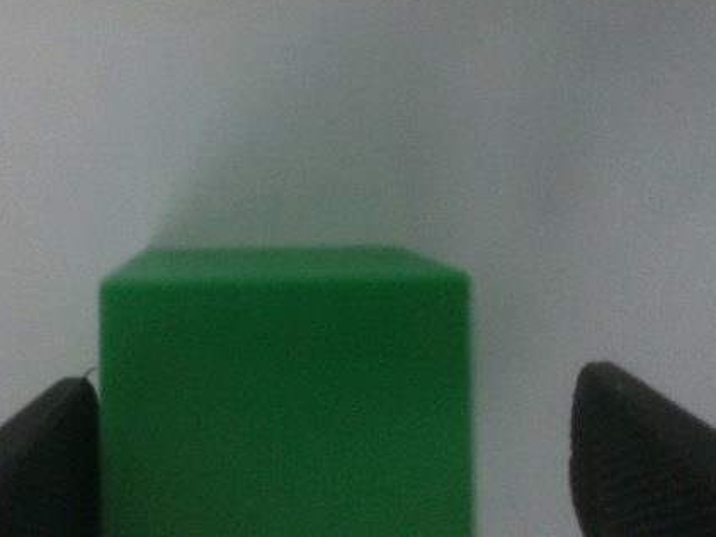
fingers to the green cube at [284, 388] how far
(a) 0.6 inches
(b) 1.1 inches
a
